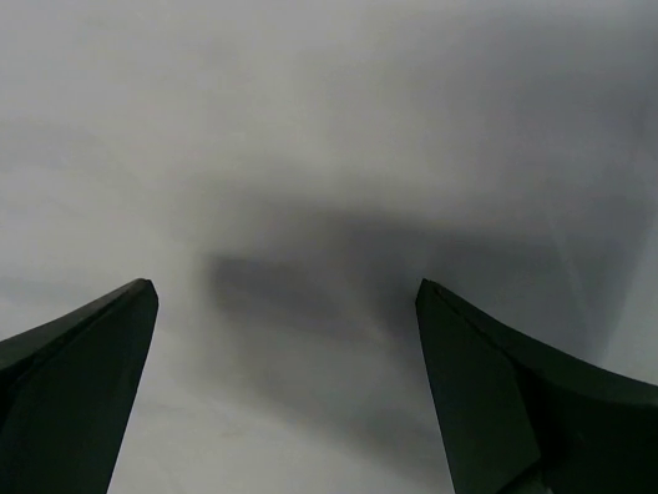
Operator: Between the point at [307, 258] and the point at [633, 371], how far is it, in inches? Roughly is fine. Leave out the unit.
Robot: 4
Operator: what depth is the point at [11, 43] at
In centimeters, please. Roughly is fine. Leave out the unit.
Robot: 17
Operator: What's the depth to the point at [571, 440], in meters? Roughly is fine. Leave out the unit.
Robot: 0.07
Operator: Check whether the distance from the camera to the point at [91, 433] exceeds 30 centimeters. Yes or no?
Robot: no
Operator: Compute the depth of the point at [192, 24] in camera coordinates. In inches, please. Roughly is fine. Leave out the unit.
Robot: 6
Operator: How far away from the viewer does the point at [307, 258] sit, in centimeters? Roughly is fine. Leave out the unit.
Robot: 16
